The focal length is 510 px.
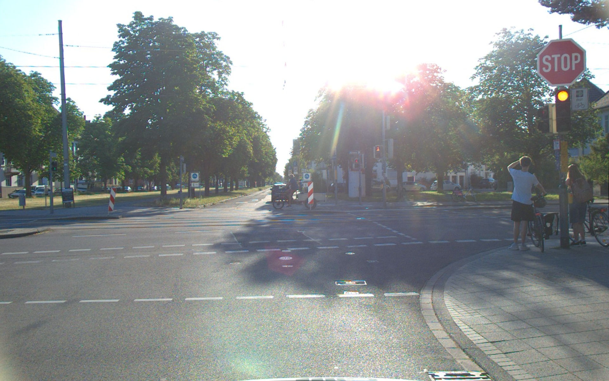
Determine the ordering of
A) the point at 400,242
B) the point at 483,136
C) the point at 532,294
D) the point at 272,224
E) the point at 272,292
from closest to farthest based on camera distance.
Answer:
the point at 532,294, the point at 272,292, the point at 400,242, the point at 272,224, the point at 483,136

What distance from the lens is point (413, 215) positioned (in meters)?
20.2

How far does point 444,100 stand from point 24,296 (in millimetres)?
34096

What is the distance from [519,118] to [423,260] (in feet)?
102

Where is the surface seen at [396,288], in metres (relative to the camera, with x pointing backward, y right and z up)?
(-7.58, 1.29, -1.42)

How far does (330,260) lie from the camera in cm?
1009

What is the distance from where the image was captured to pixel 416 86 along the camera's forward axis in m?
33.2

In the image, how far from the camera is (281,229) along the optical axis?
15696 millimetres

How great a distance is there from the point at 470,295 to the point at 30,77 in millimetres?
73414

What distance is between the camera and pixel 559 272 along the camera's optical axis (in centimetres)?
789

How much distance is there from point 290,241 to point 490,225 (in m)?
6.78

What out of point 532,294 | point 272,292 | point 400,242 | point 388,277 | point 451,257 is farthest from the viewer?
point 400,242

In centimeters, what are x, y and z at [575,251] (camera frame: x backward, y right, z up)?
(-981, 509, -116)

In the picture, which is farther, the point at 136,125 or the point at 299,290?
the point at 136,125

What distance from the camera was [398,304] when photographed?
6.54 m

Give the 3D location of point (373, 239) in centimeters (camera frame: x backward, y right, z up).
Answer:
(-1312, 163, -127)

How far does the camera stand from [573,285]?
6.91 m

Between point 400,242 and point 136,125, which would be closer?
point 400,242

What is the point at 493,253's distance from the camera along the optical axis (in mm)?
10674

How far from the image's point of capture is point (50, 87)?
6928 centimetres

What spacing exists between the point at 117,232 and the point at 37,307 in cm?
958

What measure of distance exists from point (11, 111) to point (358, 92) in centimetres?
3983
